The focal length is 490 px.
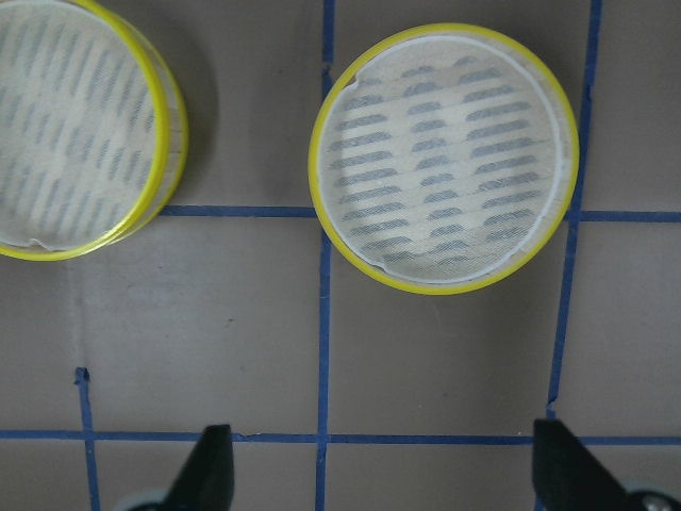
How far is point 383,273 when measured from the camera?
43.9cm

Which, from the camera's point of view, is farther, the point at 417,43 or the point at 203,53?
the point at 203,53

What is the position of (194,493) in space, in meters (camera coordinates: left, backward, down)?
(0.033, -0.111, 0.053)

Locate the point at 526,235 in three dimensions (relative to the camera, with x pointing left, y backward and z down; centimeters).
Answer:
(-16.4, -44.0, -1.9)

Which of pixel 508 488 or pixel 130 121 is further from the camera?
pixel 508 488

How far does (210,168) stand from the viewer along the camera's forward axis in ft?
1.503

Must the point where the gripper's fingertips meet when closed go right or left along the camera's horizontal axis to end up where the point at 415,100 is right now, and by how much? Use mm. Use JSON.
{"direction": "right", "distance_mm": 51}

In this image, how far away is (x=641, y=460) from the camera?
51.9 cm

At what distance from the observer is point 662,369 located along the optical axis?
1.637 feet

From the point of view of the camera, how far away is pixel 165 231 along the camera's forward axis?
0.469 meters

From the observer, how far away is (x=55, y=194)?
42.9 centimetres

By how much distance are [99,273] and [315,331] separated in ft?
0.708

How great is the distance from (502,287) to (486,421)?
141 millimetres

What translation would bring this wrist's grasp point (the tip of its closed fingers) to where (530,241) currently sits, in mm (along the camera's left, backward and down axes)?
(-153, -273, -72)

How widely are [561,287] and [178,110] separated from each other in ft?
1.289

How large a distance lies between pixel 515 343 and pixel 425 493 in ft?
0.618

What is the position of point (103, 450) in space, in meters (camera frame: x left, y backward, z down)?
(0.247, -0.511, 0.201)

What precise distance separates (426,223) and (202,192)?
0.209m

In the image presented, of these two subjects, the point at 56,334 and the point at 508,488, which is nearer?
the point at 56,334

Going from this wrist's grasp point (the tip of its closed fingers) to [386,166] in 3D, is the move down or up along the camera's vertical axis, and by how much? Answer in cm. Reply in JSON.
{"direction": "up", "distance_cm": 13.8}

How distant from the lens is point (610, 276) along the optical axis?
481 millimetres

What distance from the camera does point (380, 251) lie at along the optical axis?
0.448m

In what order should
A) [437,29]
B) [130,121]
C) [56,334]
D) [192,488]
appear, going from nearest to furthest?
[192,488], [437,29], [130,121], [56,334]

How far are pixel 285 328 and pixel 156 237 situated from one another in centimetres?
15.1

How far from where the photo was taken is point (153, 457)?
1.682 ft

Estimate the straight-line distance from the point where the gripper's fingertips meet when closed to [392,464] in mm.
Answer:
394

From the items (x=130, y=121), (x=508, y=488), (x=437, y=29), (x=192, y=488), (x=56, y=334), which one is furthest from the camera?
(x=508, y=488)
